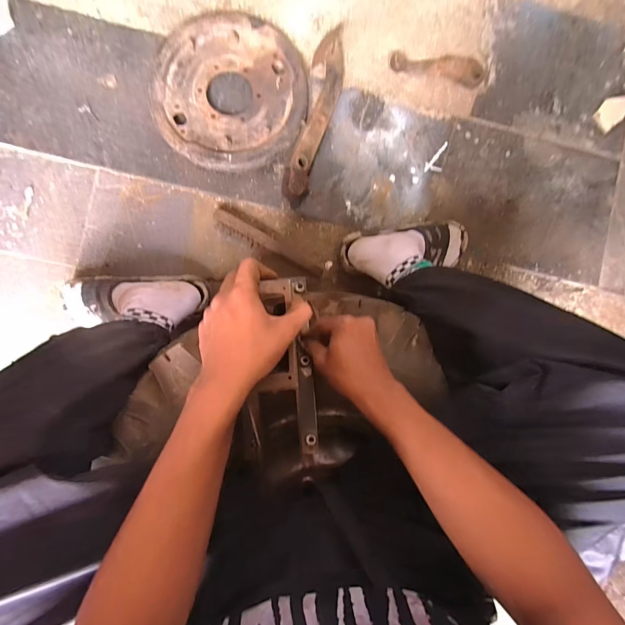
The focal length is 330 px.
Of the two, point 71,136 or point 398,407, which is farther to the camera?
point 71,136

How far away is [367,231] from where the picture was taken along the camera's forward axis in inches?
26.54

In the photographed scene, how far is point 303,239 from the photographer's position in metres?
0.672

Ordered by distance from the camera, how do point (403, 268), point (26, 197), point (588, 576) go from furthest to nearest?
point (26, 197), point (403, 268), point (588, 576)

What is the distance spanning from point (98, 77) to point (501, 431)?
87.4 cm

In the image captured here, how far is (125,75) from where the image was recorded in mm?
620

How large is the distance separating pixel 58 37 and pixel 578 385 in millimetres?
978

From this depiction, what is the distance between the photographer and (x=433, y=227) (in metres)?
0.619

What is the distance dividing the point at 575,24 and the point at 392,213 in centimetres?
54.4

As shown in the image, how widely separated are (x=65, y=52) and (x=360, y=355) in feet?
2.510

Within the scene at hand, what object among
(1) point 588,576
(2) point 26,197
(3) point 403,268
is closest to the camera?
(1) point 588,576

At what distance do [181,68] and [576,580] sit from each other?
2.909 ft

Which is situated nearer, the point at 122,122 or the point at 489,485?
the point at 489,485

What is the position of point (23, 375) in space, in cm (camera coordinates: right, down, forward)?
(-34.8, 7.5, 39.8)

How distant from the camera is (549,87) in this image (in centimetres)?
68.8

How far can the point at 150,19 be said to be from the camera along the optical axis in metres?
0.622

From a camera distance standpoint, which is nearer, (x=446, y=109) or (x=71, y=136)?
(x=71, y=136)

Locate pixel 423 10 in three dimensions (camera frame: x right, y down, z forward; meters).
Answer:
(0.225, -0.612, 0.668)

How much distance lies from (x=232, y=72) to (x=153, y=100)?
15.6 centimetres

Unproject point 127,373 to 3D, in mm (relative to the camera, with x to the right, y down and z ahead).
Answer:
(-248, 81, 442)

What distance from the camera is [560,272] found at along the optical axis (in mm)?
696

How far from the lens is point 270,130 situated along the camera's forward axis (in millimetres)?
623

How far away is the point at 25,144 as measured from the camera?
23.82 inches
